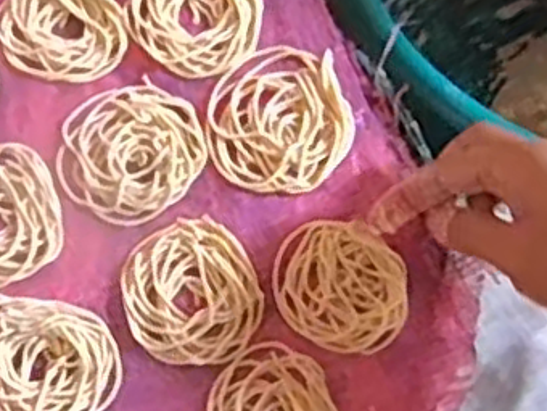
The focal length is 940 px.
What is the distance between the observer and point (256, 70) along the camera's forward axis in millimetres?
495

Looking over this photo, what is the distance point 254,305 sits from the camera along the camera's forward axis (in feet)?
1.46

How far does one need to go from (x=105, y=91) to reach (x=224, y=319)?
0.456 feet

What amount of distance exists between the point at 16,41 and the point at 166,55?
0.263 ft

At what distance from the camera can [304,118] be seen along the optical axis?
1.585ft

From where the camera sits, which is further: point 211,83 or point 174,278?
point 211,83

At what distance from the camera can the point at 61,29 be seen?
0.50 meters

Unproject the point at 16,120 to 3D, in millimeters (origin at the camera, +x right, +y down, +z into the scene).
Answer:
(-133, -45, 480)

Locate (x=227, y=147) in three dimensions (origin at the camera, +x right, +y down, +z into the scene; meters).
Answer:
(-0.024, -0.029, 0.479)

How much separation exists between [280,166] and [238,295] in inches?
2.80

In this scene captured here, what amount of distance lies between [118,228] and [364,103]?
0.469 ft

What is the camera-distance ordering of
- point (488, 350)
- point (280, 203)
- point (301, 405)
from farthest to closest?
point (488, 350) > point (280, 203) > point (301, 405)

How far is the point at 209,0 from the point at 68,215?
141mm

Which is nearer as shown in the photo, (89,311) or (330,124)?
(89,311)

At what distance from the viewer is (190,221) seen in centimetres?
45.9

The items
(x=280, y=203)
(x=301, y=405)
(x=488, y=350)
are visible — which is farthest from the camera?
(x=488, y=350)

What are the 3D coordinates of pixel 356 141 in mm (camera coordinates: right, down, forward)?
(42, -32, 487)

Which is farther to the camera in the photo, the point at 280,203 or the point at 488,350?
the point at 488,350

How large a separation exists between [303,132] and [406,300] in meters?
0.10

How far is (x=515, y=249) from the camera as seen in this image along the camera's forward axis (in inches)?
15.59

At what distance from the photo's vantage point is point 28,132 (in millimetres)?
478

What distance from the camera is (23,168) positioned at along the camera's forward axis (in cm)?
46.5

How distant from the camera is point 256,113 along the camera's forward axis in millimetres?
484
